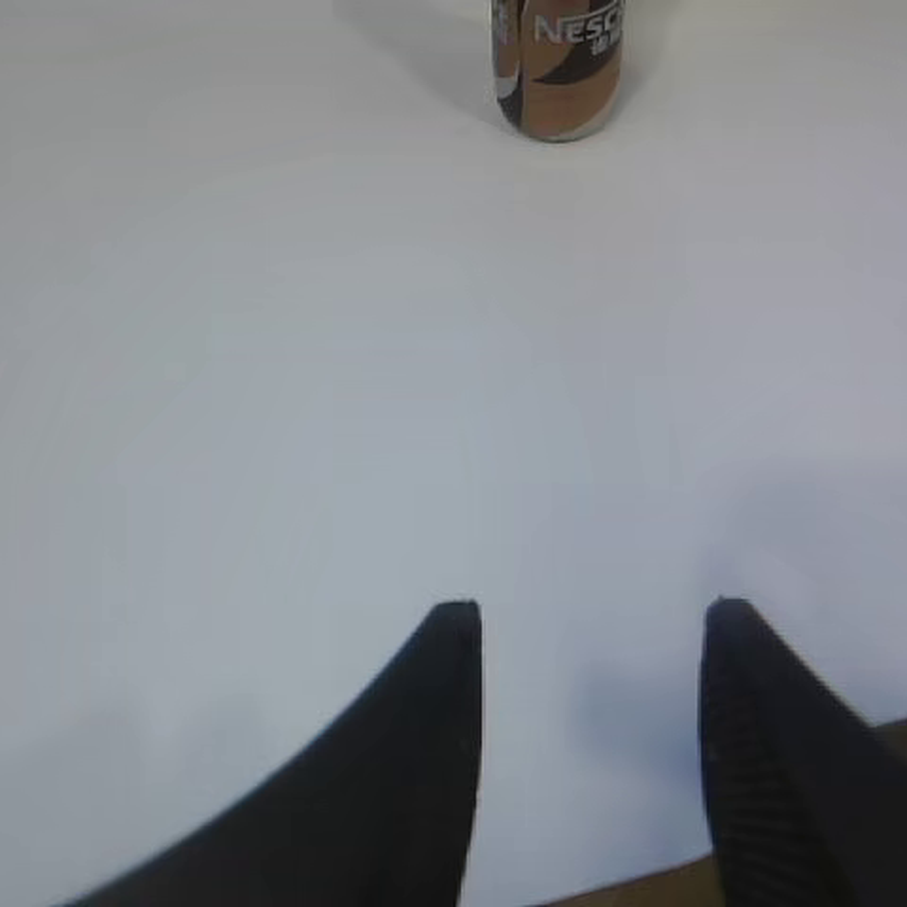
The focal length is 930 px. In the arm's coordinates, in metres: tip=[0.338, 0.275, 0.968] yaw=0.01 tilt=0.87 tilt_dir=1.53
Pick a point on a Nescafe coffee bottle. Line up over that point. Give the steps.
Nescafe coffee bottle: at (556, 46)
Spot straight below the gripper: (540, 827)
Error right in the picture: about -0.004 m
Error up in the picture: about 0.306 m
Picture right, in the arm's axes = (cos(yaw), sin(yaw)) = (cos(0.01), sin(0.01)) = (1.000, 0.010)
Picture up, in the arm's axes = (-sin(yaw), cos(yaw)) = (-0.010, 1.000)
Move = error right * picture right + error up * picture up = -0.004 * (1.000, 0.010) + 0.306 * (-0.010, 1.000) = (-0.007, 0.306) m
Target = tip + move = (0.338, 0.275) + (-0.007, 0.306) = (0.331, 0.581) m
Length of the move = sqrt((-0.007)^2 + 0.306^2) = 0.306 m
Lined up before the move (within 0.02 m)? 0.306 >= 0.02, so no
